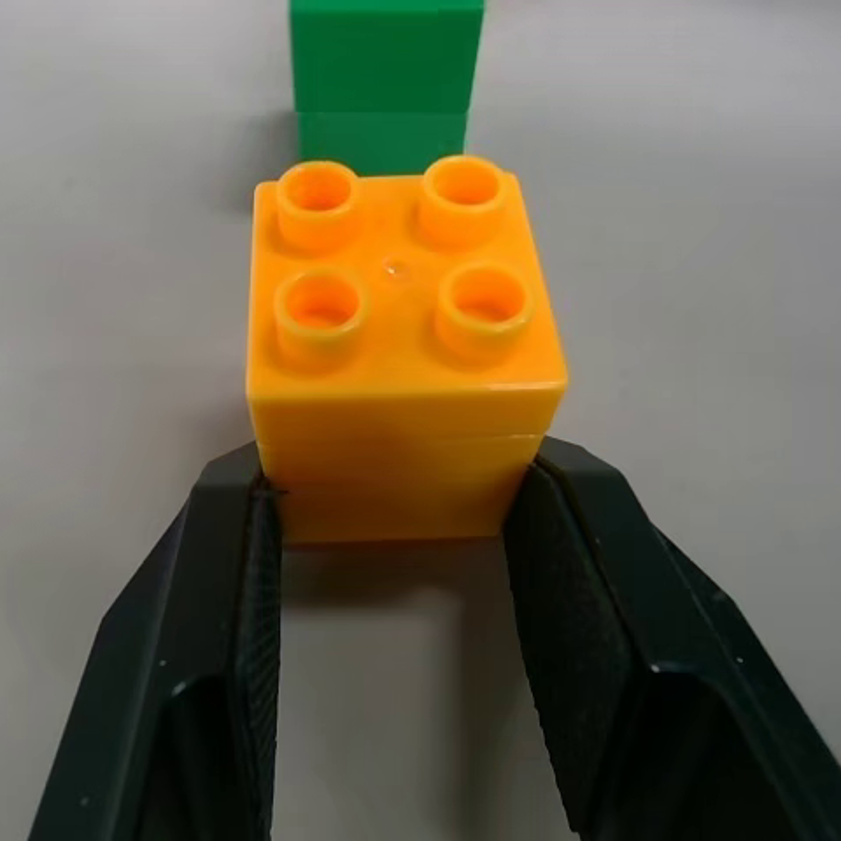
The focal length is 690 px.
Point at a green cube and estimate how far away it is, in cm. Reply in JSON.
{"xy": [388, 79], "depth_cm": 11.8}
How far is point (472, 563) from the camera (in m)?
0.087
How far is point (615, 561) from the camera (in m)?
0.067
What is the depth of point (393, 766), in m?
0.078
